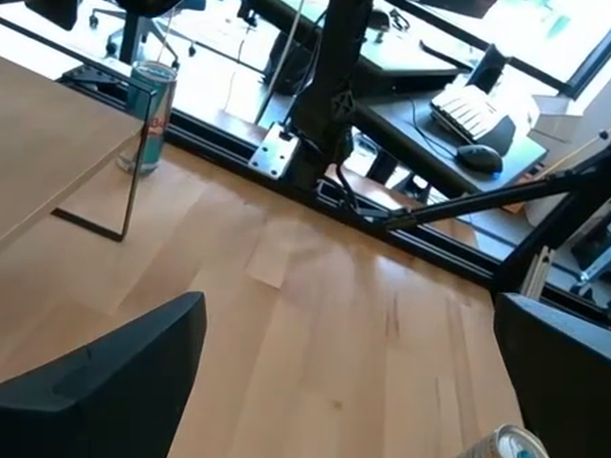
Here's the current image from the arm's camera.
the spot at pixel (377, 191) camera range - 79.5 cm.
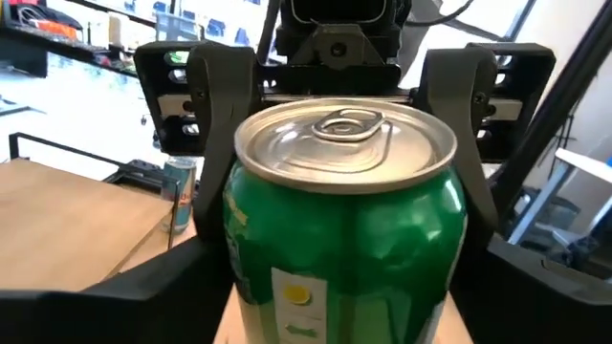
the spot at pixel (465, 68) camera range - 11.2 cm.
